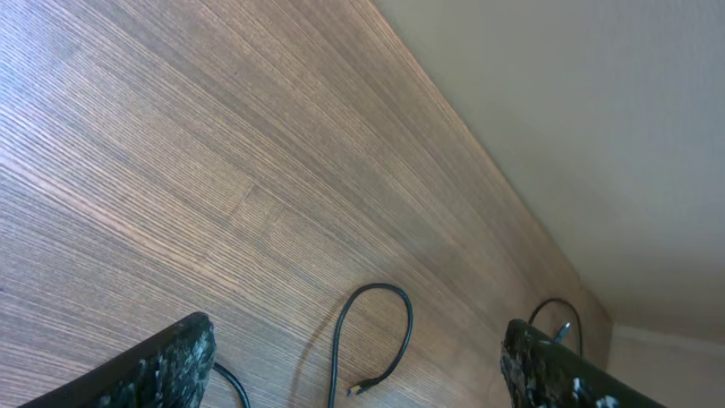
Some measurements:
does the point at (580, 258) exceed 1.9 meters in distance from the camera Nope
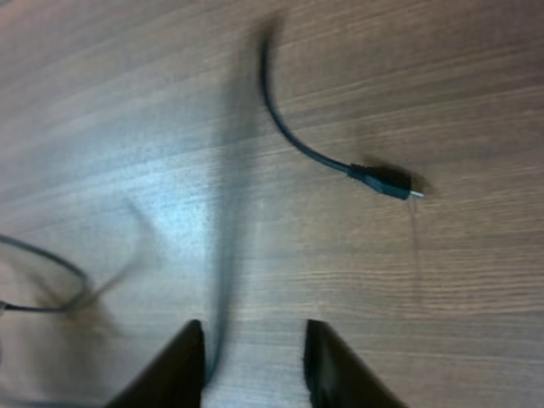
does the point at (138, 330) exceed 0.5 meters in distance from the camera Nope
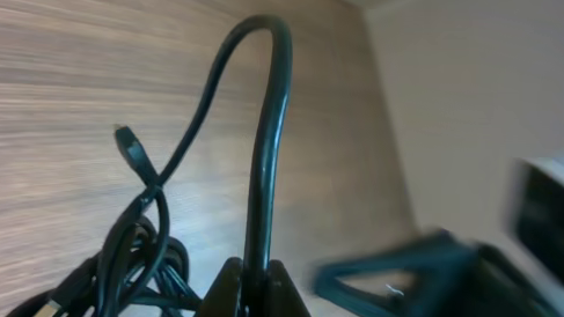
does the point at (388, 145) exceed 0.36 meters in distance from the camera Yep
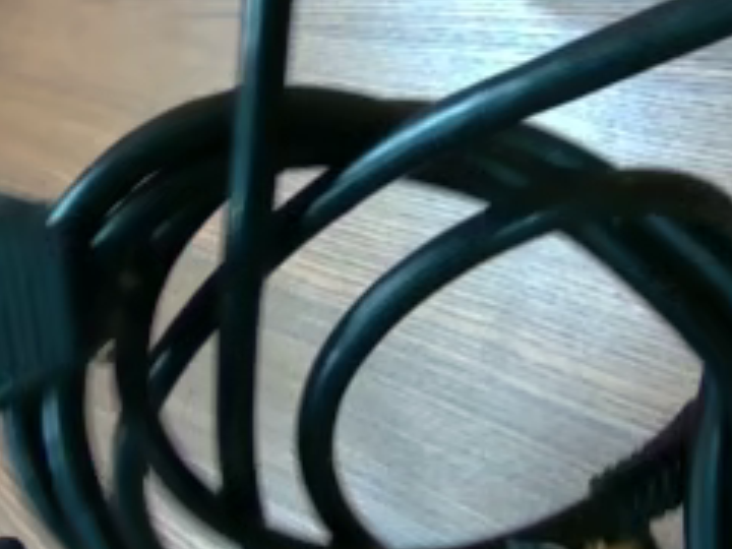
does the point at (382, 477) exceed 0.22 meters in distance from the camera Yep
